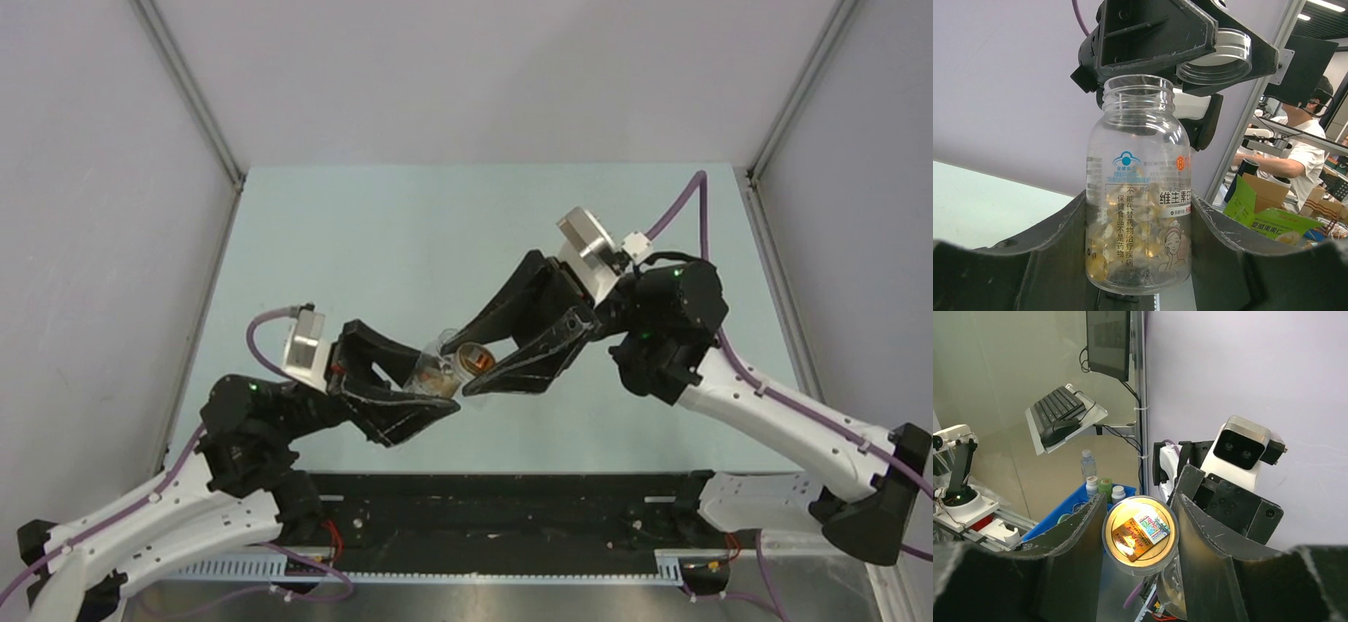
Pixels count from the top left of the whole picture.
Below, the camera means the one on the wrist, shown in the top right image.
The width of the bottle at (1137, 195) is 4.8 cm.
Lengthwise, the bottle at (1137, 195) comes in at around 9.2 cm.
